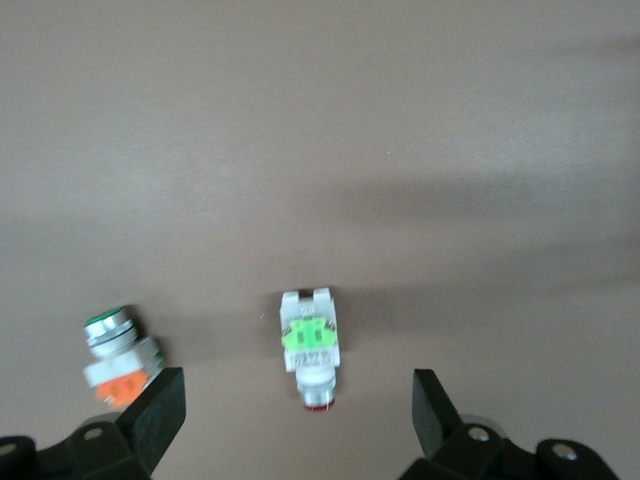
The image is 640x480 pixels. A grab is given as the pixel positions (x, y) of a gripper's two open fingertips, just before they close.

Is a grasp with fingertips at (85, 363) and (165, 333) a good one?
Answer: Yes

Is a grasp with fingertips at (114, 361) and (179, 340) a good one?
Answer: No

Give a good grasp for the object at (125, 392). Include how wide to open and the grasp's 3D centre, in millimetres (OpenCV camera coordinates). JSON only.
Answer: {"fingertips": [[76, 368], [174, 328]], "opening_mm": 80, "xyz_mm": [-144, 76, 280]}

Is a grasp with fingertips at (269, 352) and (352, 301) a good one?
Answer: Yes

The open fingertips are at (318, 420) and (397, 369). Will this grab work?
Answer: No

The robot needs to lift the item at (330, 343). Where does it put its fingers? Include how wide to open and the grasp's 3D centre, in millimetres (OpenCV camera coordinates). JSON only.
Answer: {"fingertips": [[273, 347], [351, 343]], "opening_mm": 57, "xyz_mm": [-8, 74, 282]}

